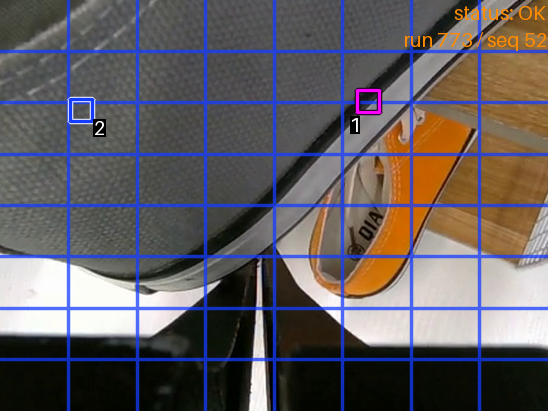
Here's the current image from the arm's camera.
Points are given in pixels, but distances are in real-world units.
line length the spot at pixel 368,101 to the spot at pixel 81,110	5 cm
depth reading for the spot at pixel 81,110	6 cm
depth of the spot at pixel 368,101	9 cm
